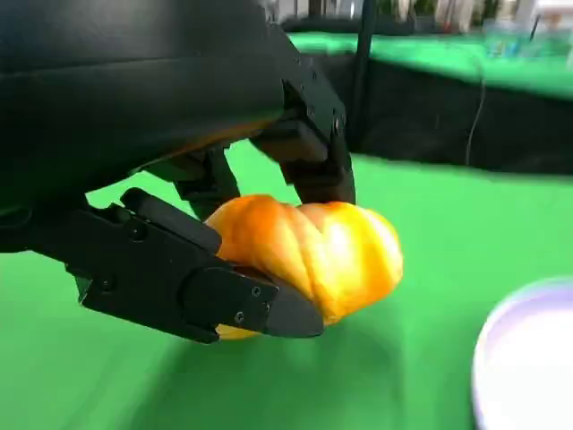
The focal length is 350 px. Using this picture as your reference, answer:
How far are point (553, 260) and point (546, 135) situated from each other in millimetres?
510

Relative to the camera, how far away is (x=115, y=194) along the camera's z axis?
14.03 inches

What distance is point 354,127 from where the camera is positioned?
28.41 inches

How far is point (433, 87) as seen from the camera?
665 millimetres

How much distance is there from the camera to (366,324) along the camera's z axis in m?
0.213

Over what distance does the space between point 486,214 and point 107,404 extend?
1.085ft

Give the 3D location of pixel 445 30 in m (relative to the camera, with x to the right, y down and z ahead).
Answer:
(0.407, -0.493, 0.924)

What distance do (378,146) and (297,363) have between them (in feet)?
2.071

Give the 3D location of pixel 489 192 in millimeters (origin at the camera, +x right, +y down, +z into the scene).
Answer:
(209, -26, 370)

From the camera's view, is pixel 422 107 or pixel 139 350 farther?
pixel 422 107

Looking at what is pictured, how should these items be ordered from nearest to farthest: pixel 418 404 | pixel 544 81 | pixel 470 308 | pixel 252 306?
pixel 252 306, pixel 418 404, pixel 470 308, pixel 544 81

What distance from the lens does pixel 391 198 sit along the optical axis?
35.5 centimetres

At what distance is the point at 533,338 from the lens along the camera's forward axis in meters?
0.188

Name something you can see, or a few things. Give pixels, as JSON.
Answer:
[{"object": "bread", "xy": [313, 252]}]

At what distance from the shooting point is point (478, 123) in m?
0.677

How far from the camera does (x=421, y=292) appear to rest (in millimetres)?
239

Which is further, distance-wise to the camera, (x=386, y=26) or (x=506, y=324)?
(x=386, y=26)

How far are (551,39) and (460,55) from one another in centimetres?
44.8
